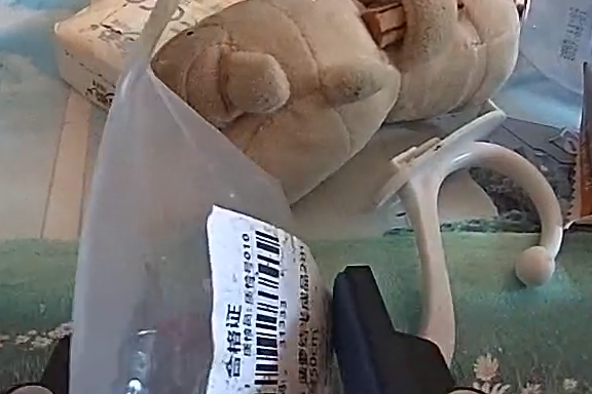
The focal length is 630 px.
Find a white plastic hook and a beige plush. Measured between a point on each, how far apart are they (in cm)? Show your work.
White plastic hook: at (419, 171), depth: about 15.1 cm
Beige plush: at (288, 70), depth: about 13.5 cm
Offset in the image plane: about 4.1 cm
Depth offset = 15.1 - 13.5 = 1.6 cm
Straight-line distance = sqrt(offset in the image plane^2 + depth offset^2) = sqrt(4.1^2 + 1.6^2) = 4.4 cm
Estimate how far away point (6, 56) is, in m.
0.20
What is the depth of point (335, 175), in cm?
17.2
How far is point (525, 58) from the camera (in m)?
0.21
